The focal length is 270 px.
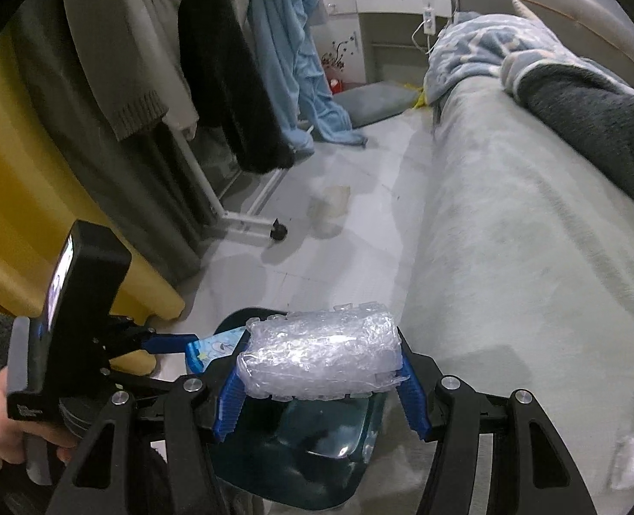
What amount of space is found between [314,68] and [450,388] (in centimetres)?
116.6

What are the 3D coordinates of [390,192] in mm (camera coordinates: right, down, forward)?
(234, -208, 803)

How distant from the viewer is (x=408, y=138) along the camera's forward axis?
0.976 m

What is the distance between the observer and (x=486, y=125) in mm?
255

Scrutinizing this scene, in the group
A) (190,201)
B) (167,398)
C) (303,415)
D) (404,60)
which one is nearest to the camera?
(167,398)

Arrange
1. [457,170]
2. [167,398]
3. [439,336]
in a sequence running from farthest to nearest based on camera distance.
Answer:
[457,170]
[439,336]
[167,398]

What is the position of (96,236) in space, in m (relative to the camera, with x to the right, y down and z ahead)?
(-0.101, -0.010, 0.089)

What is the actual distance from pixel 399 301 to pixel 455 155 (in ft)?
1.249

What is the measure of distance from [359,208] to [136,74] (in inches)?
26.83

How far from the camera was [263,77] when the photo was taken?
0.732 m

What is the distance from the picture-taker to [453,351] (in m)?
0.138

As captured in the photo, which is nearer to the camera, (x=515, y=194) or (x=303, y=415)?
(x=515, y=194)

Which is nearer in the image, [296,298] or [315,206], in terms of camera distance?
[296,298]

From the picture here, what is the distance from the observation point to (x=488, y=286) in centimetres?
14.5

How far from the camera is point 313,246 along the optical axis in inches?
28.83

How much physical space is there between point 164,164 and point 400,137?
35.30 inches

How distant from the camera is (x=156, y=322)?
0.670 metres

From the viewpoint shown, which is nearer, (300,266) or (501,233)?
(501,233)

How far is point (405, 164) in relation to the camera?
87.9 centimetres

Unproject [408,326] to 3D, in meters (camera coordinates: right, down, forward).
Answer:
(0.085, 0.064, 0.230)

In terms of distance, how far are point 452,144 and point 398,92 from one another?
1047mm

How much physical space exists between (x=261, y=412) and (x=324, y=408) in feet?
0.412

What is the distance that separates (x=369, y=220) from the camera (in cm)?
75.3
